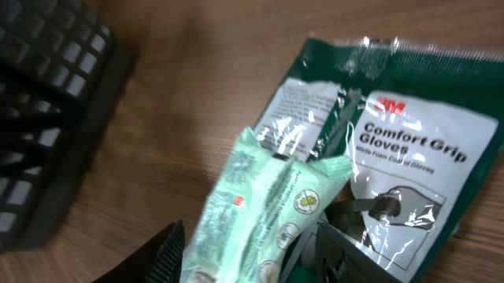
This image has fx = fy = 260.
Question: Turning the picture 90 degrees anticlockwise into portrait, which half would hold the pack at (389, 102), the top or bottom?
Answer: top

Question: If the image is given a quarter turn counterclockwise, would the pale green packet at (272, 195) end up above or below the pack?
Answer: below

